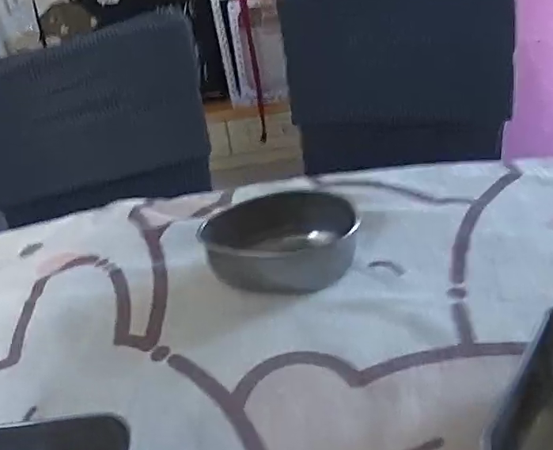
range to the surface at x=376, y=135	101.9 centimeters
Euclidean the surface at x=24, y=108–the surface at x=131, y=413	65.7 centimeters
the surface at x=261, y=103 distance from lens	203.8 centimeters
